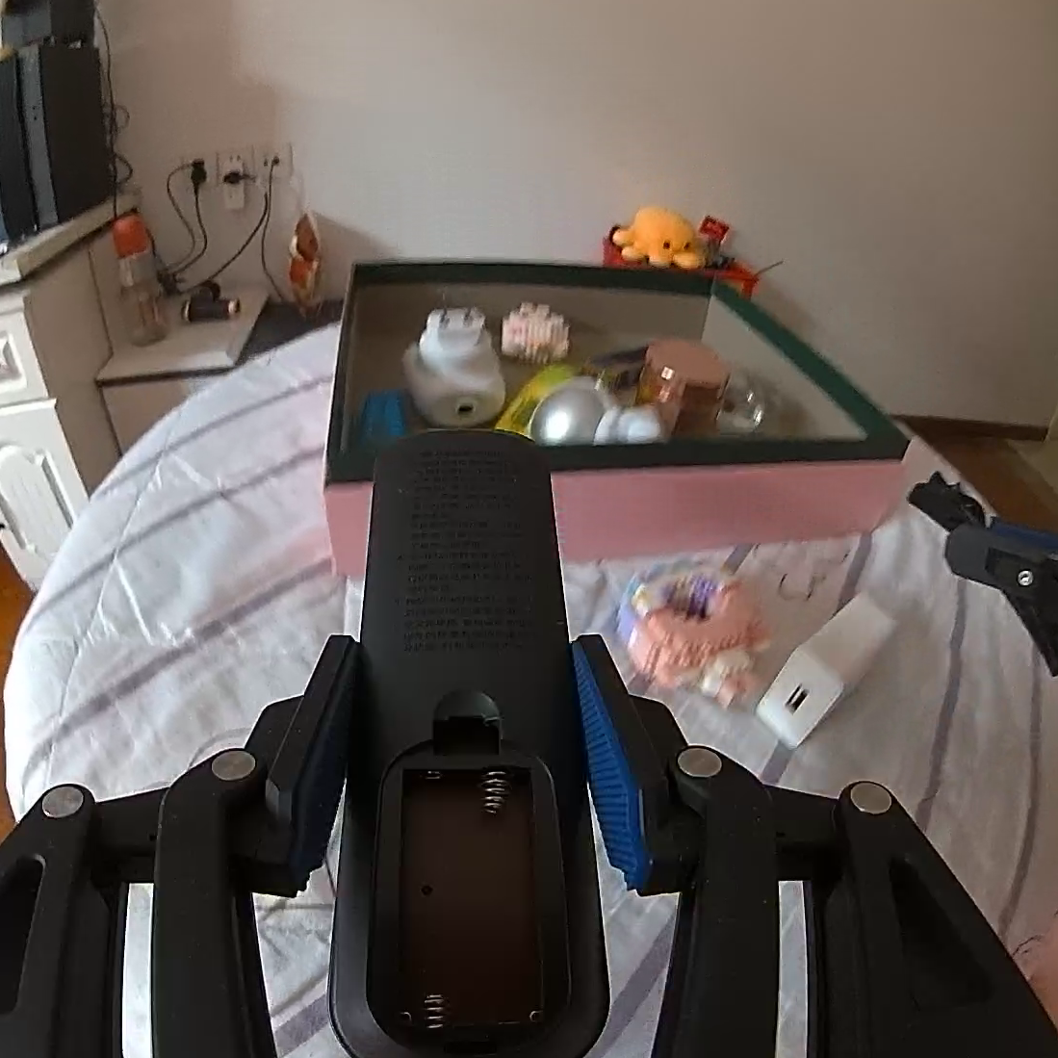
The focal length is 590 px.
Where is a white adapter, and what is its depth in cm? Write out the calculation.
Location: (450, 367)
Edges: (407, 382), (497, 356)
Apparent span = √((497 - 407)² + (382 - 356)²) = 94 px
Real span ≈ 4.9 cm
Distance = focal length · real span / apparent span = 590 · 4.9 / 94 = 30.8 cm
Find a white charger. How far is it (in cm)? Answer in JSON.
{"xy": [825, 669], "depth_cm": 16.1}
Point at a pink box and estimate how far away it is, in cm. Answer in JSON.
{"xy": [666, 510], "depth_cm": 23.3}
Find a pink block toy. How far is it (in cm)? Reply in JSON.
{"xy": [689, 625], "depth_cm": 19.2}
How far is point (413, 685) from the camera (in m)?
0.101
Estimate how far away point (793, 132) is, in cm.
112.9
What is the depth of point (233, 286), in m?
1.251
